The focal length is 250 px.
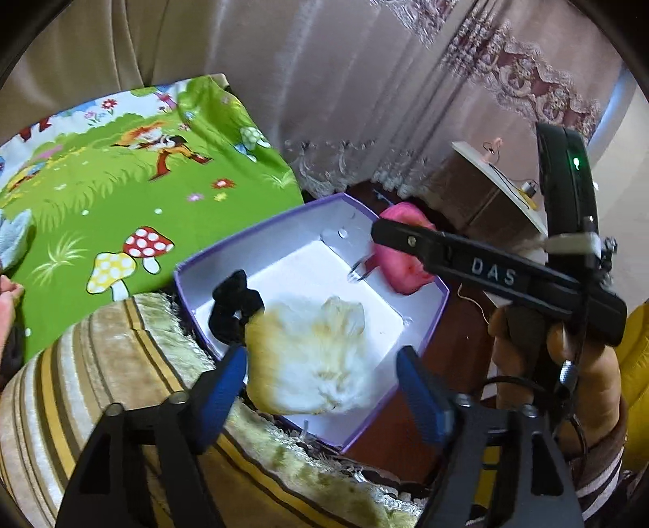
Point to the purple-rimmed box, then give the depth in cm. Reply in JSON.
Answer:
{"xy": [436, 301], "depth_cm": 36.6}

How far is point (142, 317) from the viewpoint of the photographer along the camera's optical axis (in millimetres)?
159

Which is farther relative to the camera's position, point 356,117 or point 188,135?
point 356,117

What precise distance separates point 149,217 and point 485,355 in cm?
157.4

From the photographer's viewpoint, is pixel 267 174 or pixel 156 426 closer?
pixel 156 426

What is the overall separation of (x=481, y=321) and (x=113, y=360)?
5.472ft

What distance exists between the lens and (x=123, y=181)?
26.6 cm

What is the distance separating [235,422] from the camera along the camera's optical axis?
0.386 feet

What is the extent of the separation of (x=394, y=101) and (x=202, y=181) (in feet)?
3.591

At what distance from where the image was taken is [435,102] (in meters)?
1.117

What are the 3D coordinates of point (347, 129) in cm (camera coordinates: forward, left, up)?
(91.5, -11.8, 63.9)

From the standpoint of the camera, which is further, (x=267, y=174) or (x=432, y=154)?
(x=432, y=154)

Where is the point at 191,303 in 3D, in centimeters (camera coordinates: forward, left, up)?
(27.4, 15.5, -2.7)

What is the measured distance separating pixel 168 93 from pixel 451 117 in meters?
1.516

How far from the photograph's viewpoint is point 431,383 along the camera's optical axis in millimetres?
80

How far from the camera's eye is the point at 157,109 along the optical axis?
0.412 m

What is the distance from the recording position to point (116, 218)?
23.0 centimetres

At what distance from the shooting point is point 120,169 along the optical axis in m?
0.277
